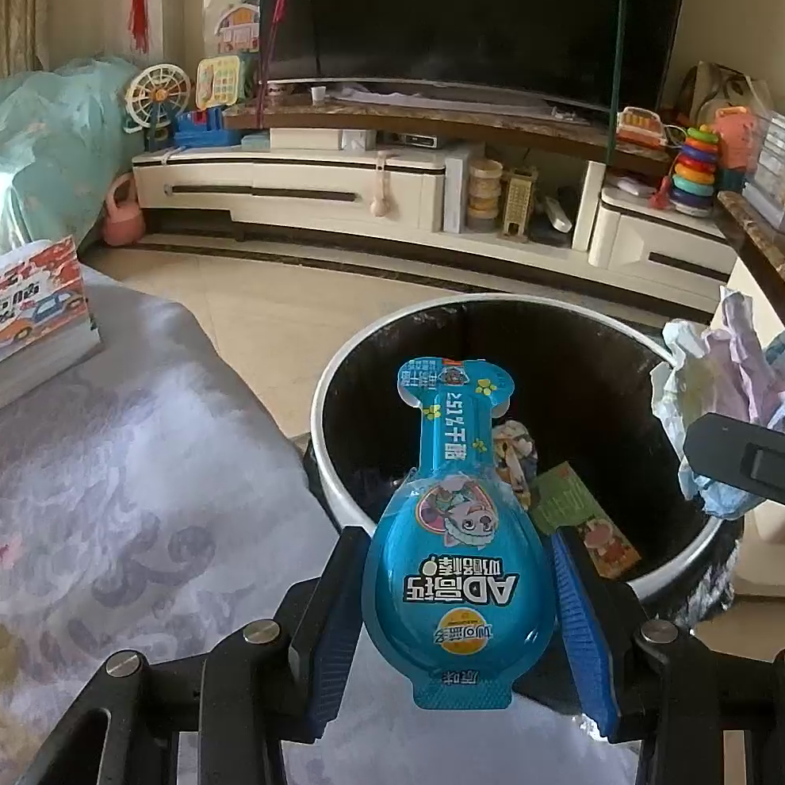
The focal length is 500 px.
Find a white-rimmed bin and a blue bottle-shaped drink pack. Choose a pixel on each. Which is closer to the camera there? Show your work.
White-rimmed bin: pixel (327, 387), depth ≈ 22.9 cm
Blue bottle-shaped drink pack: pixel (460, 553), depth ≈ 10.1 cm
Comparison: 10.1 < 22.9
Answer: blue bottle-shaped drink pack
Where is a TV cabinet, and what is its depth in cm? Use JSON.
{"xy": [366, 182], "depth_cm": 119.1}
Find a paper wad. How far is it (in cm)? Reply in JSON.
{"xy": [755, 380], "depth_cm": 16.3}
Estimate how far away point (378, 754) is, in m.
0.15
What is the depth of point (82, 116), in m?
1.04
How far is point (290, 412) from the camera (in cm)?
91.4
